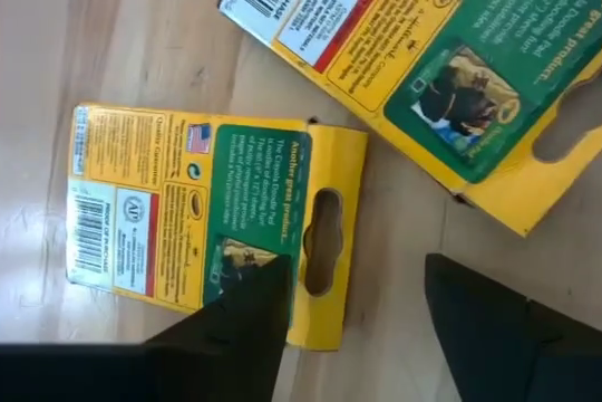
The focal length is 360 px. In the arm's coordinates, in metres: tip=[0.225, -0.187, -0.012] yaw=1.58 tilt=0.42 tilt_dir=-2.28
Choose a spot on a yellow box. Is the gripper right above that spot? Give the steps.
Yellow box: at (196, 185)
Spot straight below the gripper: (363, 265)
Error right in the image ≈ -0.056 m
Error up in the image ≈ 0.025 m
Image right, in the arm's axes = (cos(yaw), sin(yaw)) = (cos(1.58), sin(1.58)) = (-0.009, 1.000)
Image up, in the arm's axes = (-sin(yaw), cos(yaw)) = (-1.000, -0.009)
Move = error right * image right + error up * image up = -0.056 * (-0.009, 1.000) + 0.025 * (-1.000, -0.009) = (-0.024, -0.056) m
Target = tip + move = (0.225, -0.187) + (-0.024, -0.056) = (0.201, -0.243) m
Distance to move = sqrt((-0.024)^2 + (-0.056)^2) = 0.061 m
Lined up (within 0.02 m)? 0.061 >= 0.02, so no
